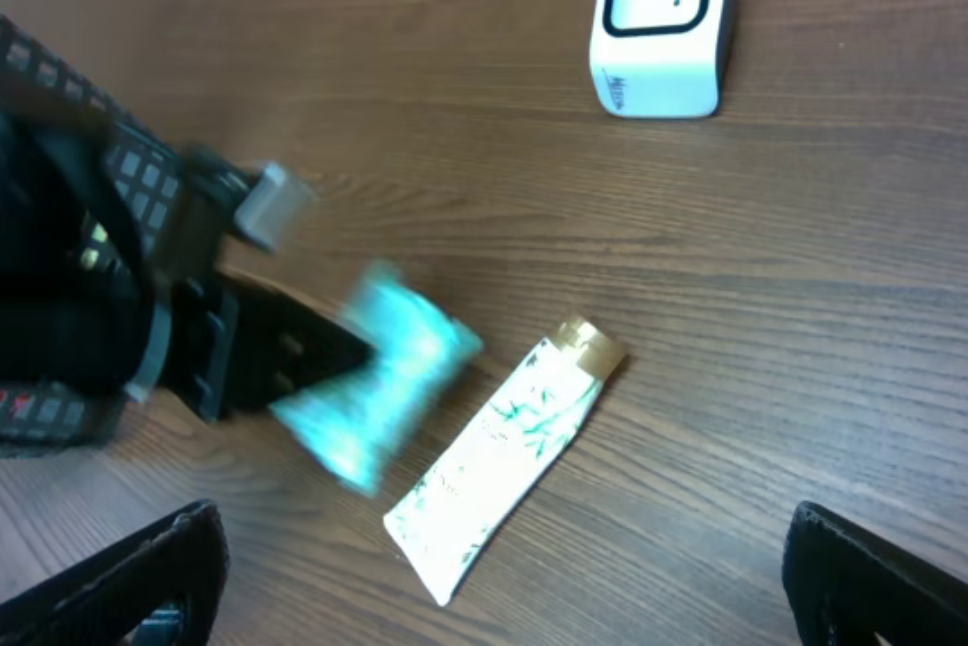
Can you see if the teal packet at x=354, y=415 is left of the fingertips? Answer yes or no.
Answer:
yes
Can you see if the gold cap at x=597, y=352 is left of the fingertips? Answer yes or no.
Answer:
no
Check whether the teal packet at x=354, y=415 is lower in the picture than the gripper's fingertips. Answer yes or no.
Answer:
no
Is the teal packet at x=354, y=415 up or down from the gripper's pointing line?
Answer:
down
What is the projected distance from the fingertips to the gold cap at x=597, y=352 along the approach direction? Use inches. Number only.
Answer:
10.1
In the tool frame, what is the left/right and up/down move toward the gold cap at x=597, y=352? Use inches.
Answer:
2.3 right, 4.0 down
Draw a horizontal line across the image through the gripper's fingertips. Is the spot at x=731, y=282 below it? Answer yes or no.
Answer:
no
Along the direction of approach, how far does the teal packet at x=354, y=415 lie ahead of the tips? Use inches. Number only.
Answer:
9.7
